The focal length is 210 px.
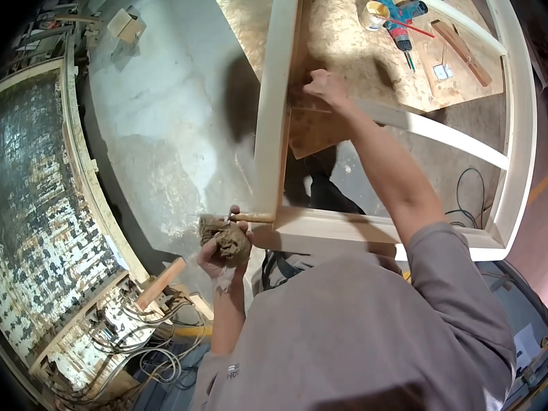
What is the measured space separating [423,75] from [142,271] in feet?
6.34

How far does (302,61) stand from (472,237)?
2.007ft

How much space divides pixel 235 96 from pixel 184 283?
5.562ft

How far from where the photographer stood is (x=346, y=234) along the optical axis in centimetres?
44.1

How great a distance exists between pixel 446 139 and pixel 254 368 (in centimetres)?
65.6

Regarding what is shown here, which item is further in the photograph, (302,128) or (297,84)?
(302,128)

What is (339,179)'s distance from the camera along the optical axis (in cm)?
129.8

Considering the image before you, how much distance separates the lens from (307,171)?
4.331 ft

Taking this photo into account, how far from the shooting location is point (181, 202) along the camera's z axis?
4.965ft

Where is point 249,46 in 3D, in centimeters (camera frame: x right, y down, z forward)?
(-7.0, -41.4, 43.4)

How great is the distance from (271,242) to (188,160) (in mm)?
1198

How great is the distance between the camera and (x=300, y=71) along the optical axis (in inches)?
16.69

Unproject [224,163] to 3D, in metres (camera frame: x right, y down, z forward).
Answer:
(-0.331, -0.281, 1.378)

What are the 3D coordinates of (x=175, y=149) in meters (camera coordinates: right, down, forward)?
(-0.733, -0.410, 1.405)

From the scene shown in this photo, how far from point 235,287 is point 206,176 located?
114.3cm

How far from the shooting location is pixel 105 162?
1509 millimetres

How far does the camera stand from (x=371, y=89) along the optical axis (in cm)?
43.8

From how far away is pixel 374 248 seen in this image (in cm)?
42.2

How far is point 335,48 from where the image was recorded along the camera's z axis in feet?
1.35
